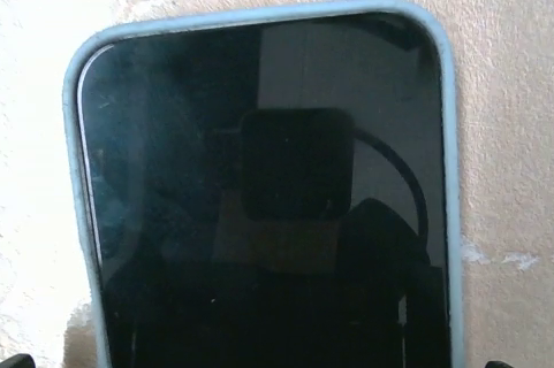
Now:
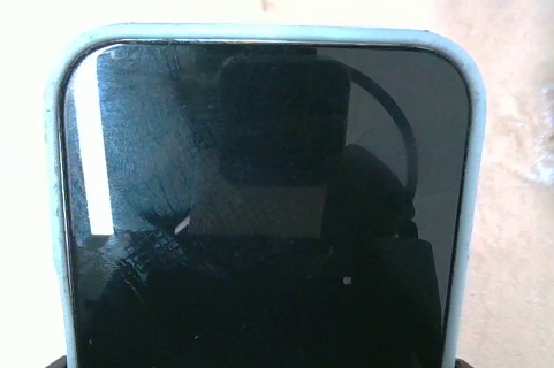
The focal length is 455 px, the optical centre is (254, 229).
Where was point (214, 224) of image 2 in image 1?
moved
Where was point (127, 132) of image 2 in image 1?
moved
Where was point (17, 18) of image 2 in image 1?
out of view
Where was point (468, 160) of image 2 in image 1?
moved
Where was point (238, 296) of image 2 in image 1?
moved
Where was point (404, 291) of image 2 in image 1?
moved
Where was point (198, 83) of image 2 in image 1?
moved
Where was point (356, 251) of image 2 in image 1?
moved
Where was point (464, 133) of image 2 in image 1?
moved
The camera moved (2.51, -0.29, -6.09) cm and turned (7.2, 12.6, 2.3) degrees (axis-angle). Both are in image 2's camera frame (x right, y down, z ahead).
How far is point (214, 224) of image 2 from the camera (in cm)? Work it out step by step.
In image 1: it moved, so can't triangulate
Estimated depth ≈ 7.7 cm
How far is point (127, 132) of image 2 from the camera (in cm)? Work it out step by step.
In image 1: it moved, so can't triangulate
Estimated depth ≈ 7.4 cm
